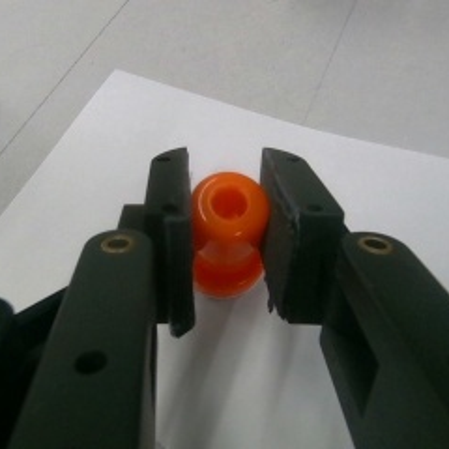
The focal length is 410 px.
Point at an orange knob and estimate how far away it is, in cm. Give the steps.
Pixel: (227, 201)
Endpoints: (231, 173), (231, 296)
Size in pixels = 296 - 173 = 123 px
Physical size ≈ 3.2 cm
Depth = focal length * physical size / size in pixels = 410 * 3.2 / 123 = 10.7 cm
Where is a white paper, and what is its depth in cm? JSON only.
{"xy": [247, 397], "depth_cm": 10.0}
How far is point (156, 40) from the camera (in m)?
0.165
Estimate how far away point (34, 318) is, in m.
0.068
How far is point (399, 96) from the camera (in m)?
0.146
